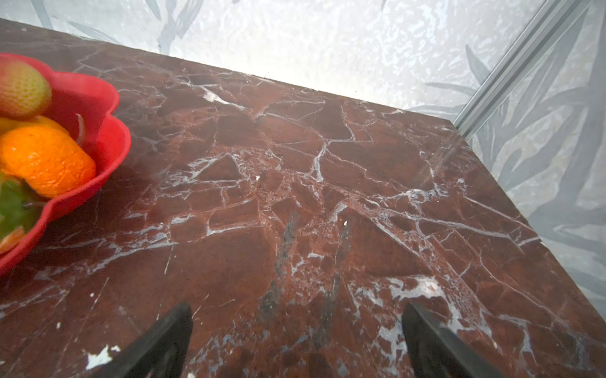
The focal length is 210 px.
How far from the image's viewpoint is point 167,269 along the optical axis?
0.157 metres

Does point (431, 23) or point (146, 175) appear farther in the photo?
point (431, 23)

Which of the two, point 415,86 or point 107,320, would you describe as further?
point 415,86

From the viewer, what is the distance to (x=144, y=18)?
37.0 centimetres

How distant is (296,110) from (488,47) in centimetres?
34.5

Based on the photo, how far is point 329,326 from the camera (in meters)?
0.153

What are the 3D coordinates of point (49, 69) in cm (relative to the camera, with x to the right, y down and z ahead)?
(-23.0, -10.7, 20.0)

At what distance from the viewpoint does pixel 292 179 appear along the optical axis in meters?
0.239

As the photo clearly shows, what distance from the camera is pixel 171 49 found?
0.398 m

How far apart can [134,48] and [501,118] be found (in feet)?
2.158

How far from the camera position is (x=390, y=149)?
1.042 ft

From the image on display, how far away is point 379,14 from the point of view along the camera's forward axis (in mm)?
345

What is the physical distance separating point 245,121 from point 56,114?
0.598ft

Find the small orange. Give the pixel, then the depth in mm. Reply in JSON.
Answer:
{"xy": [45, 160], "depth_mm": 142}

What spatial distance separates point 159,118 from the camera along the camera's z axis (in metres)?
0.262

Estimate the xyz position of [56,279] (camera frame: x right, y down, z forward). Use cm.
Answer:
(-15.7, 5.5, 14.0)

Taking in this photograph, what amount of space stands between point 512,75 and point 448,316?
16.13 inches

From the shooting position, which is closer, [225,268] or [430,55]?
[225,268]
